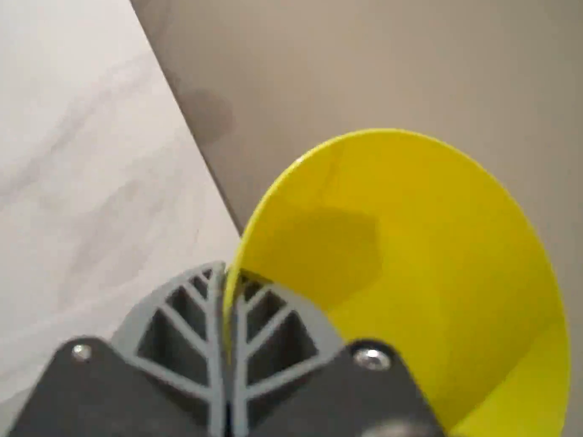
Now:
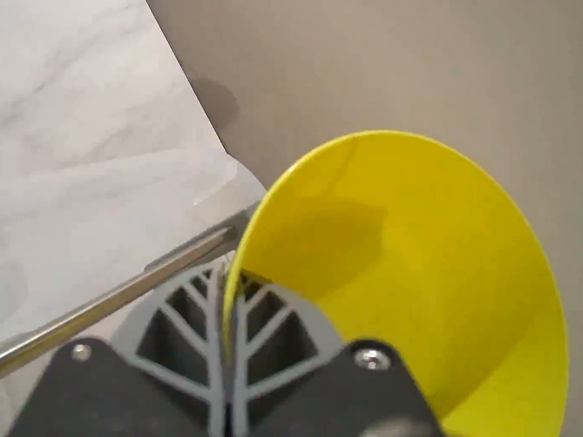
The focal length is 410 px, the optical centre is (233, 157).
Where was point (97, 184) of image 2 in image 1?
[105, 240]
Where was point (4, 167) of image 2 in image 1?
[21, 227]
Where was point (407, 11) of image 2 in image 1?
[401, 72]
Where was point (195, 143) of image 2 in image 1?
[195, 195]
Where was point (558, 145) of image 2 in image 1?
[540, 206]
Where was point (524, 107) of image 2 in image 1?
[508, 168]
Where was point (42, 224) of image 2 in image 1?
[55, 282]
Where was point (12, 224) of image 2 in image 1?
[28, 283]
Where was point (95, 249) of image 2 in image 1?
[101, 304]
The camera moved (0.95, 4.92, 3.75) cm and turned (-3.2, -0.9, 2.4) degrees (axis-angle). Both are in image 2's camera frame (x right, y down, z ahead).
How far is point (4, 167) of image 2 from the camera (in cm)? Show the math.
Same point in image 1: (21, 227)
Lens distortion: too large to triangulate
Depth by eye ≈ 37.9 cm
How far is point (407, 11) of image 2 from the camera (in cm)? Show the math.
Same point in image 1: (401, 72)
Lens distortion: too large to triangulate
Depth by eye ≈ 74.4 cm
